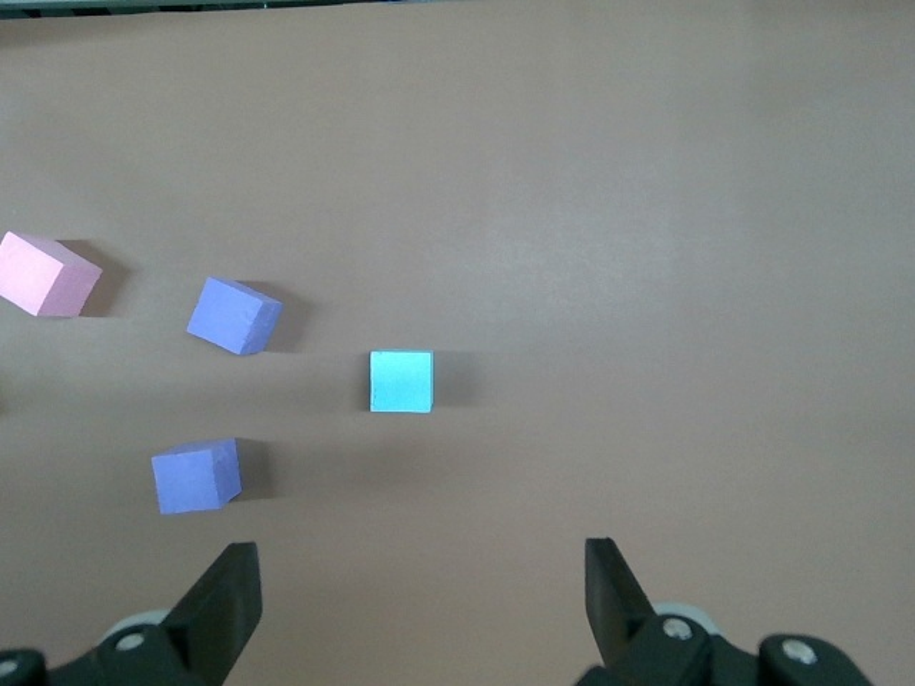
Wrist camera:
Work out how far the light blue cube near (402, 372) is from the camera's viewpoint. (in millimeters) Number only.

538

Work out how far the pink block near (46, 279) is from the camera's viewpoint. (in millimeters) Number only.

539

Can I get the width of the light blue cube near (402, 372)? (in millimeters) Number only.

60

Quick check: how far is the light blue cube near (402, 372) from the pink block near (46, 279)? (in millimeters) Number only.

362

